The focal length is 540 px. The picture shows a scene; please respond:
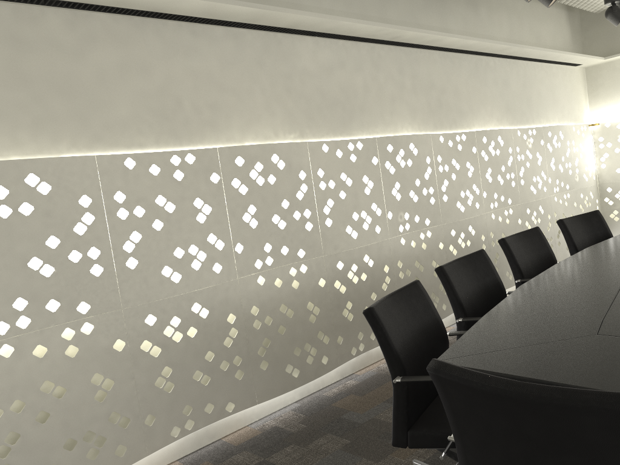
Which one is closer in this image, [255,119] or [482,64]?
[255,119]

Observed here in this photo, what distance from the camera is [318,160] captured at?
3.07m

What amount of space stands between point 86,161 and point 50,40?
509 millimetres

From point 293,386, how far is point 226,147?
1295 millimetres

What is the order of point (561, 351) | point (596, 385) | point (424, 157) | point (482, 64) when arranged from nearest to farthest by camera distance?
1. point (596, 385)
2. point (561, 351)
3. point (424, 157)
4. point (482, 64)

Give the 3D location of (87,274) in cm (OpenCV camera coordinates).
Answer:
(-91, 17, 218)

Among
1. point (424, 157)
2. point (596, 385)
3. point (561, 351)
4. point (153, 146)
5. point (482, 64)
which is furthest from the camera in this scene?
point (482, 64)

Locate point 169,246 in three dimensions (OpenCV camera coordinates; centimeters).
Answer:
(-63, 6, 242)

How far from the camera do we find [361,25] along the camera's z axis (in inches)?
120

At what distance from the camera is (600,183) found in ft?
19.0

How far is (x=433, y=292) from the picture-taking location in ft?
12.3

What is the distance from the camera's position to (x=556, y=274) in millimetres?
2193

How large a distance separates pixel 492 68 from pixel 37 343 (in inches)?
158

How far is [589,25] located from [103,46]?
17.7 ft

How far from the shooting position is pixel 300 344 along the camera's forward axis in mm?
2908

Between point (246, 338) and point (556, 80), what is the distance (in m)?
4.36

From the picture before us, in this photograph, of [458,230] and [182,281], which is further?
[458,230]

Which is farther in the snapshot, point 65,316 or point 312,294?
point 312,294

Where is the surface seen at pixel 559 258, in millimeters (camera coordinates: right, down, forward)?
(2379, 245, 5114)

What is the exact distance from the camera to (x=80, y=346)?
216cm

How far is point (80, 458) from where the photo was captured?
2.12 meters

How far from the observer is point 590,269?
2192 mm

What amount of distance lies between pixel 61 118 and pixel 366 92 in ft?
6.29
